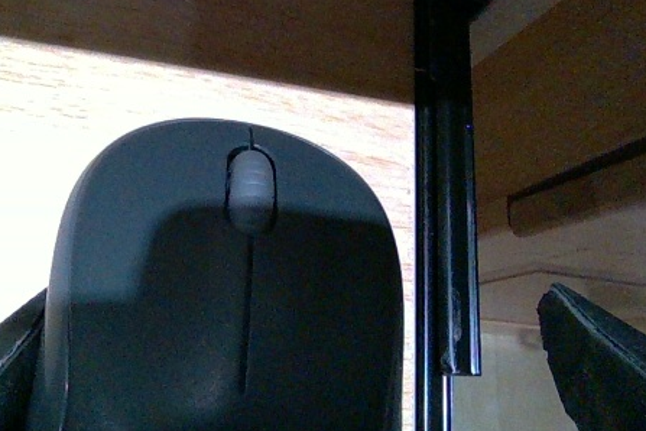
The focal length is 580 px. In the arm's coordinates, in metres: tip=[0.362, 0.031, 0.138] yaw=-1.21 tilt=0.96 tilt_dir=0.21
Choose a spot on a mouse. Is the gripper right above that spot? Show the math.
Mouse: at (224, 360)
Spot straight below the gripper: (298, 308)
Error right in the picture ≈ -0.015 m
Error up in the picture ≈ -0.011 m
Picture right, in the arm's axes = (cos(yaw), sin(yaw)) = (cos(-1.21), sin(-1.21)) = (0.353, -0.936)
Picture up, in the arm's axes = (-sin(yaw), cos(yaw)) = (0.936, 0.353)
Move = error right × picture right + error up × picture up = -0.015 × (0.353, -0.936) + (-0.011) × (0.936, 0.353) = (-0.016, 0.010) m
Target = tip + move = (0.362, 0.031) + (-0.016, 0.010) = (0.346, 0.041) m
Length of the move = √((-0.016)² + 0.010²) = 0.019 m
Lined up (within 0.02 m)? 0.019 < 0.02, so yes
